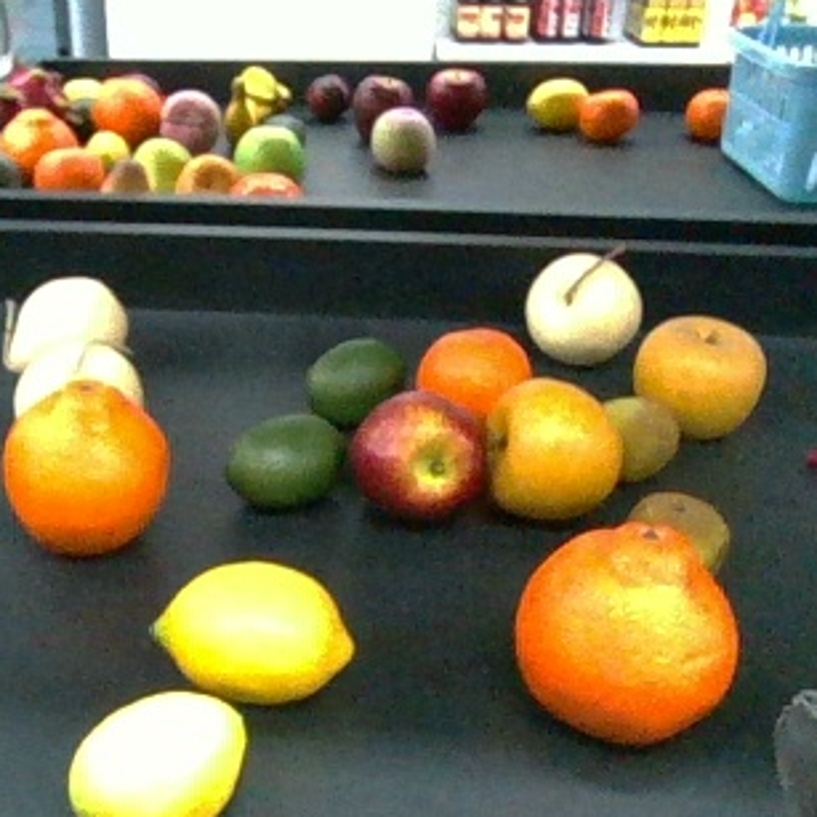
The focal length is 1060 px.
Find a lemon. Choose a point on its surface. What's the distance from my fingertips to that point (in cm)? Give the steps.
Where the fingertips would meet: pixel (335, 733), depth ~ 10.0 cm
Lemon: pixel (254, 632), depth ~ 50.9 cm
Forward = object depth - fingertip depth = 50.9 - 10.0 = 40.9 cm
Right of the fingertips ~ -0.7 cm
Down from the fingertips ~ 4.3 cm
Distance = sqrt(forward**2 + right**2 + down**2) = sqrt(40.9**2 + (-0.7)**2 + 4.3**2) = 41.1 cm
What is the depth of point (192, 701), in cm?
47.5
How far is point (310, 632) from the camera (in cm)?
51.4
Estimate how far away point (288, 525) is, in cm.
67.6
